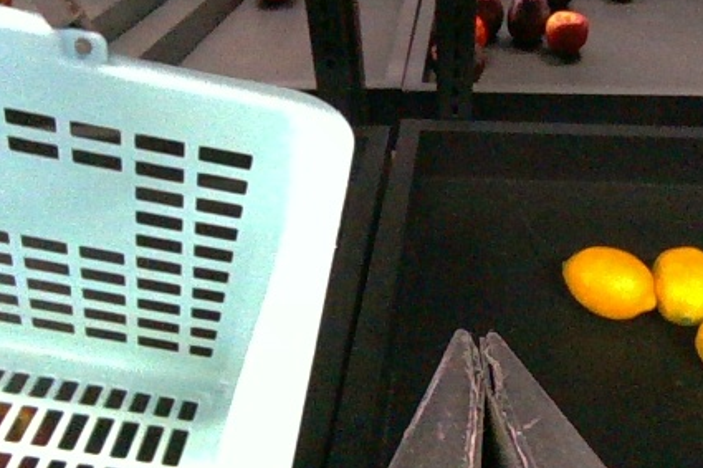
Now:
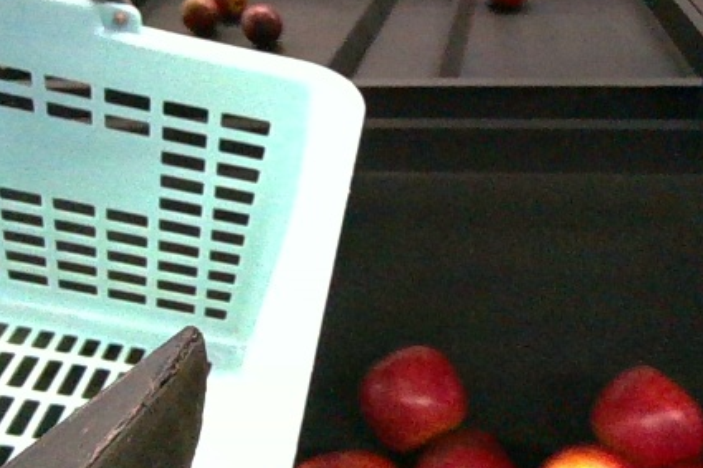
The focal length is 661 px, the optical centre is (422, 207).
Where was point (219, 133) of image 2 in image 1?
[197, 167]
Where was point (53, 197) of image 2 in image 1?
[22, 235]
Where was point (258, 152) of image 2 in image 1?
[240, 187]
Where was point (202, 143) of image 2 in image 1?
[179, 177]
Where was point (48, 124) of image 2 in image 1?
[12, 160]
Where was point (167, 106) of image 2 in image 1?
[140, 139]
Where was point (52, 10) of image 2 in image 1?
[8, 39]
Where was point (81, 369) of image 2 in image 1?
[58, 415]
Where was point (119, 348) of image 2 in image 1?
[99, 390]
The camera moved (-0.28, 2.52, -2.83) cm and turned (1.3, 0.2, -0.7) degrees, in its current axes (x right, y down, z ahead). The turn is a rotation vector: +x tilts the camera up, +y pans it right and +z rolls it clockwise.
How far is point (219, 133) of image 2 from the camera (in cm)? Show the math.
In image 1: (197, 167)
Lens distortion: small
Without the rotation = (197, 167) rotated by (-1.3, -0.2, 0.7) degrees = (195, 179)
Parallax in y = 179 - 133 = 46 px
Pixels from centre = 179 - 207 = -28 px
Depth = (focal length * move down - pixels from centre * move ahead) / parallax = (661 * 2.52 - (-28) * (-2.83)) / 46 = (1665.72 - 79.24) / 46 = 1586.48 / 46 = 34.5 cm
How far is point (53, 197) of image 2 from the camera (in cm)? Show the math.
In image 1: (22, 235)
Lens distortion: small
Without the rotation = (22, 235) rotated by (-1.3, -0.2, 0.7) degrees = (18, 245)
Parallax in y = 245 - 197 = 48 px
Pixels from centre = 245 - 207 = 38 px
Depth = (focal length * move down - pixels from centre * move ahead) / parallax = (661 * 2.52 - 38 * (-2.83)) / 48 = (1665.72 - (-107.54)) / 48 = 1773.26 / 48 = 36.9 cm
